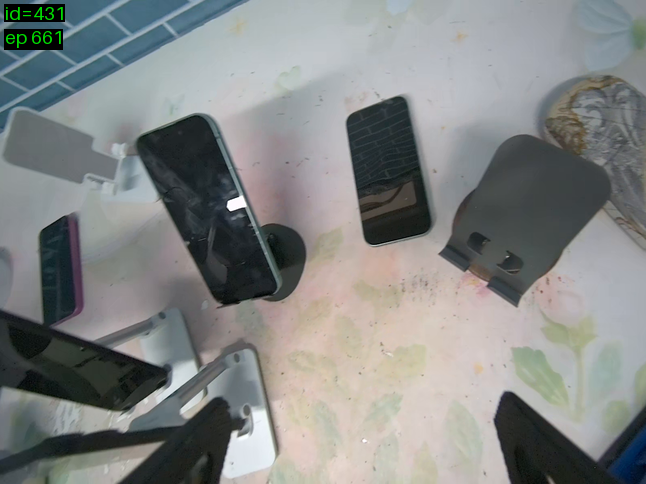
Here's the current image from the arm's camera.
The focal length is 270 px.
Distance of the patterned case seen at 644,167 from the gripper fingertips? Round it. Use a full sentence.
The distance separating the patterned case seen at 644,167 from the fingertips is 27cm.
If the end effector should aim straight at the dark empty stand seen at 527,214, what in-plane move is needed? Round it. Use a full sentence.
The end effector points straight at the dark empty stand seen at 527,214 after shifting 12cm right and 3cm up.
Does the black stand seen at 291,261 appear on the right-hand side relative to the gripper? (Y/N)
N.
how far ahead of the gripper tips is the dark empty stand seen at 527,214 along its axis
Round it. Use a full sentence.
The remaining forward travel before the fingers are even with the dark empty stand seen at 527,214 is 12cm.
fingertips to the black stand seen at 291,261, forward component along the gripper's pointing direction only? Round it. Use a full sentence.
Ignoring sideways offset, the black stand seen at 291,261 is ahead of the fingertips along the gripper's axis by 21cm.
